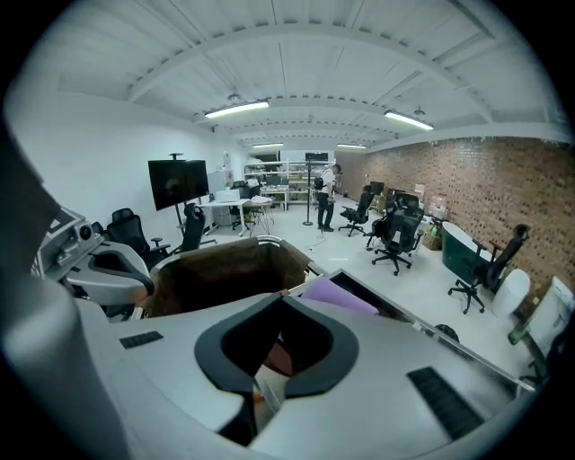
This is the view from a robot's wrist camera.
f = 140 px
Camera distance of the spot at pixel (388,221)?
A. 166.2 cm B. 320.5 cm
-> A. 166.2 cm
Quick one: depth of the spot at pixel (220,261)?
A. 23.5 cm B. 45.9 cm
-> B. 45.9 cm
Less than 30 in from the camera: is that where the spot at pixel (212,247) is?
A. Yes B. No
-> A. Yes
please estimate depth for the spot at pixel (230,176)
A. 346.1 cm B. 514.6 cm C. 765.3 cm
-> A. 346.1 cm
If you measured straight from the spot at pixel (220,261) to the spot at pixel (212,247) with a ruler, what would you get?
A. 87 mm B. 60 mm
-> B. 60 mm
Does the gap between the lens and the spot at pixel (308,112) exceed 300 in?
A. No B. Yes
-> A. No
